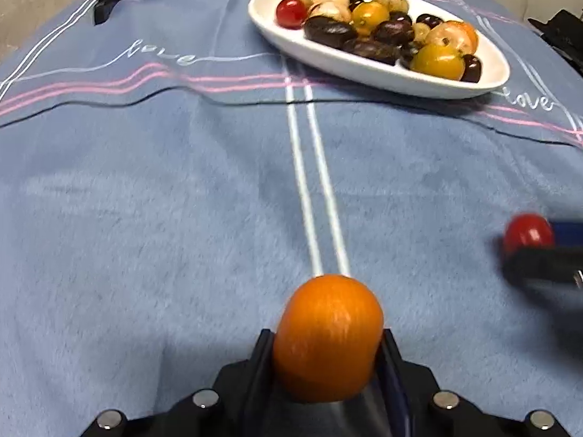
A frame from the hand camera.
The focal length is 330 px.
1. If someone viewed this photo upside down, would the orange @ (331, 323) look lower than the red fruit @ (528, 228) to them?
no
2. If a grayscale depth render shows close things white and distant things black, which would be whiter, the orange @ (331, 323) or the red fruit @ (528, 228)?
the orange
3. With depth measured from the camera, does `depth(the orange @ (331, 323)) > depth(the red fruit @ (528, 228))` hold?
no
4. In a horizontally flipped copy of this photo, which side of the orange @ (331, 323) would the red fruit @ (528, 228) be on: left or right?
left
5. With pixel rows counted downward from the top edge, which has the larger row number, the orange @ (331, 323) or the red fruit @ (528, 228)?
the orange
